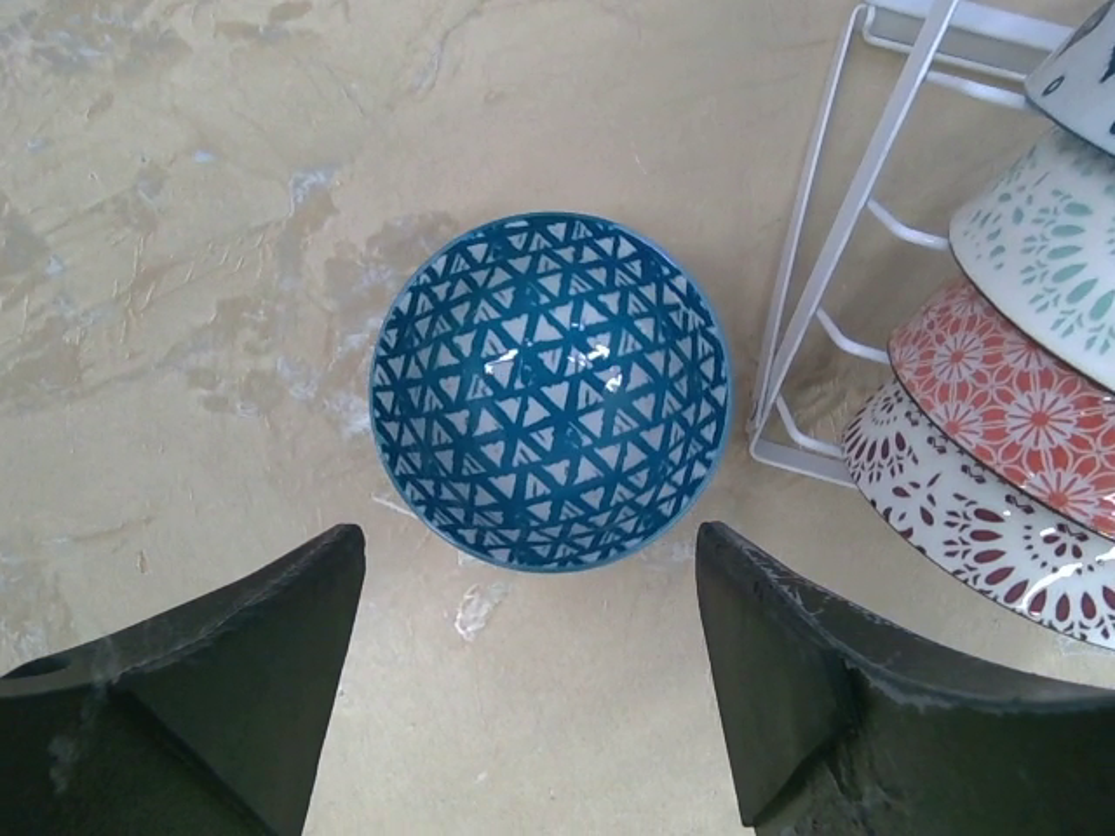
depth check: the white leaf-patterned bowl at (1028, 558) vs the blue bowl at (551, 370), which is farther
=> the blue bowl
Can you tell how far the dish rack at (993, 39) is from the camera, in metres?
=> 0.275m
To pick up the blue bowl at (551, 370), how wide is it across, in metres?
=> 0.115m
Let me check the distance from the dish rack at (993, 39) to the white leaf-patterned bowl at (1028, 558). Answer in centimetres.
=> 22.7cm
